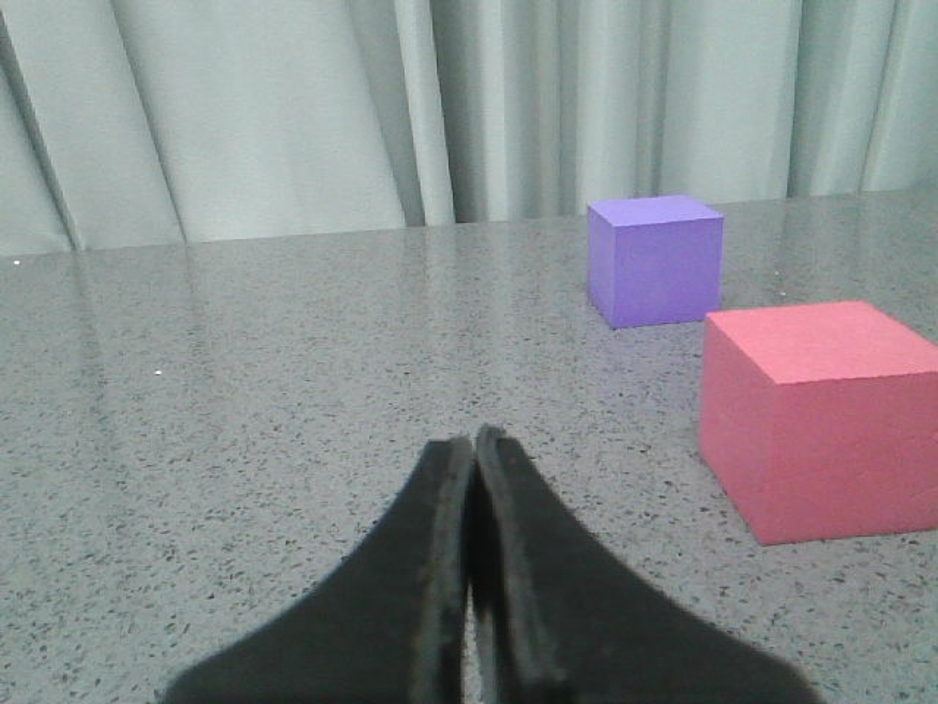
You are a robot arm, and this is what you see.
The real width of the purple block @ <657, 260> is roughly 7.5 cm.
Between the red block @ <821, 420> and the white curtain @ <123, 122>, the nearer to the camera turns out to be the red block.
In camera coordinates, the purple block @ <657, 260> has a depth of 39.2 cm.
